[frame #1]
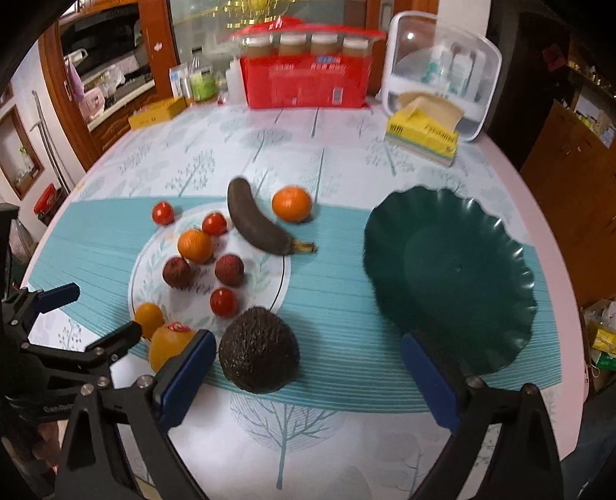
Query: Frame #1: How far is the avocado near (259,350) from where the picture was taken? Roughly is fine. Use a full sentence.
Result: From where the picture was taken, the avocado near (259,350) is about 145 mm away.
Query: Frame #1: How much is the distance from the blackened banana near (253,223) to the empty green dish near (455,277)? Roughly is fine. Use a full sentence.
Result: The vector from the blackened banana near (253,223) to the empty green dish near (455,277) has a length of 229 mm.
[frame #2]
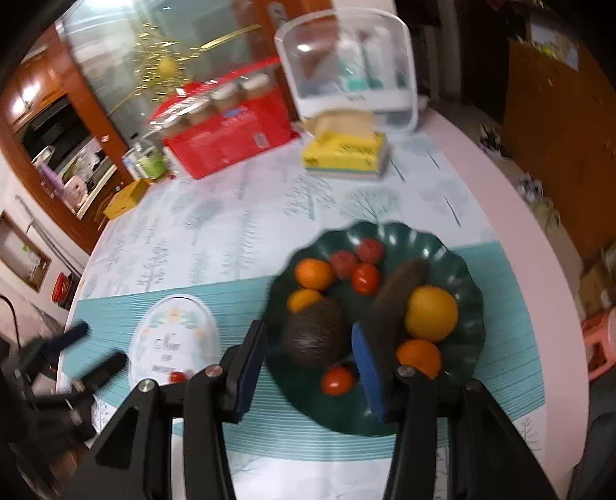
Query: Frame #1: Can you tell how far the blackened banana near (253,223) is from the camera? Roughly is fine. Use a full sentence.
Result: The camera's distance to the blackened banana near (253,223) comes out to 237 mm.
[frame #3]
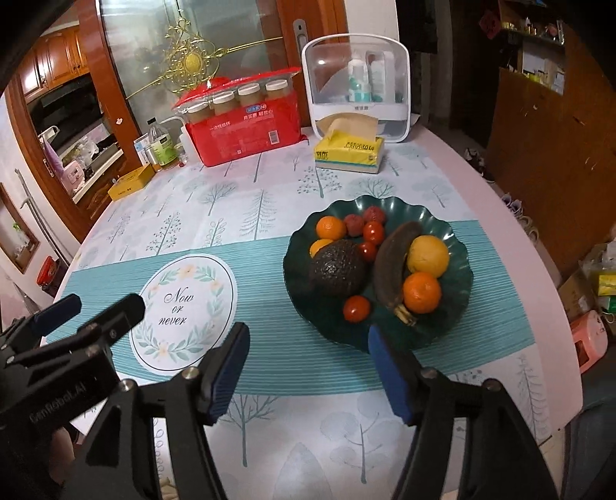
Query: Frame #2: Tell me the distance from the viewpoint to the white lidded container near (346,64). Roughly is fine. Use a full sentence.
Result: The white lidded container near (346,64) lies at roughly 361 mm from the camera.
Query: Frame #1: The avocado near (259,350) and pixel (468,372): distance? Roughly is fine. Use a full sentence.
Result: A string stretched from the avocado near (259,350) to pixel (468,372) would measure 178 mm.
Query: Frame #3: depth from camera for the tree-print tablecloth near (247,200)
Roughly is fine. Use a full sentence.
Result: Seen from the camera, the tree-print tablecloth near (247,200) lies at a depth of 443 mm.
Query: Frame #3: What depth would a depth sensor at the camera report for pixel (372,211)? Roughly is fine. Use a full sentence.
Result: Relative to the camera, pixel (372,211) sits at a depth of 323 mm.
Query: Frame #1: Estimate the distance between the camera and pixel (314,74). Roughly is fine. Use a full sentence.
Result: Pixel (314,74) lies at roughly 388 mm from the camera.
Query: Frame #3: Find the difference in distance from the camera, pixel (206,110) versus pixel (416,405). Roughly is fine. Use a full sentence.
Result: The additional distance from the camera to pixel (206,110), beyond pixel (416,405), is 388 mm.
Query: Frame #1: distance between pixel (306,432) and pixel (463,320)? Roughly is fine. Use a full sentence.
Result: The distance separating pixel (306,432) and pixel (463,320) is roughly 188 mm.
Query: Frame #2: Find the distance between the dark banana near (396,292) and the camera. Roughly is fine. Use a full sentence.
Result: The dark banana near (396,292) appears at a camera distance of 219 mm.
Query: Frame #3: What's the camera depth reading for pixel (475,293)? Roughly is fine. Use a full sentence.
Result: Pixel (475,293) appears at a camera distance of 252 mm.
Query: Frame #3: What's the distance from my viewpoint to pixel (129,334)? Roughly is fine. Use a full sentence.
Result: Pixel (129,334) is at a depth of 283 mm.
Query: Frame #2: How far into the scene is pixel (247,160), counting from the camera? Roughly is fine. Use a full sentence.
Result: The estimated depth of pixel (247,160) from the camera is 517 mm.
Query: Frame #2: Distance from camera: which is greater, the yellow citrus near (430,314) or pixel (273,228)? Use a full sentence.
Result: Out of the yellow citrus near (430,314) and pixel (273,228), the one further from the camera is pixel (273,228).
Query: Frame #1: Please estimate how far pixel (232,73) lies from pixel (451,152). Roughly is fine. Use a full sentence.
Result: Measured in 3D, the distance from pixel (232,73) to pixel (451,152) is 564 mm.
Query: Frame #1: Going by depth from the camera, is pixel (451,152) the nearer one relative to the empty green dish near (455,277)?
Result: no
